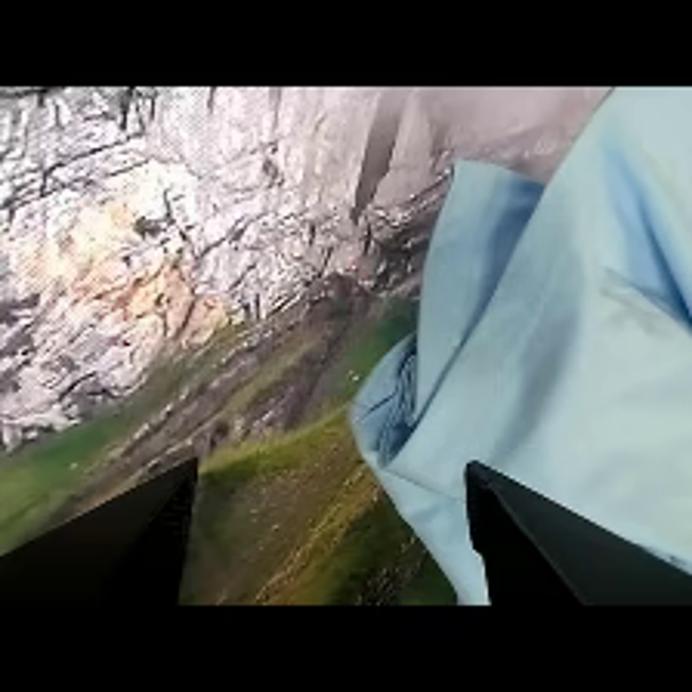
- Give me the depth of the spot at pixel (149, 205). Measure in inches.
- 10.3 in from the camera.
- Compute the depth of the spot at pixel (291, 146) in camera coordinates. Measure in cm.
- Roughly 27.9 cm from the viewpoint.
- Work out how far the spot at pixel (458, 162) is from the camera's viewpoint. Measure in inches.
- Close to 12.3 in.
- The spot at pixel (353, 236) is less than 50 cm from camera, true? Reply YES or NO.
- YES
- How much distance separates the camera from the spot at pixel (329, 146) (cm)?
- That's 28.5 cm.
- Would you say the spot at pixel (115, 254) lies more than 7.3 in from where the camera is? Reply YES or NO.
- YES
